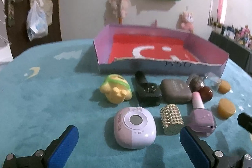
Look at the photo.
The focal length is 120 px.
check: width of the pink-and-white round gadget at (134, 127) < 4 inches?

Yes.

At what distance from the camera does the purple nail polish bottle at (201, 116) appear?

5.4 inches.

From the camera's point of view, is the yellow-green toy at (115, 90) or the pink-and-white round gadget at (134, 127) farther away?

The yellow-green toy.

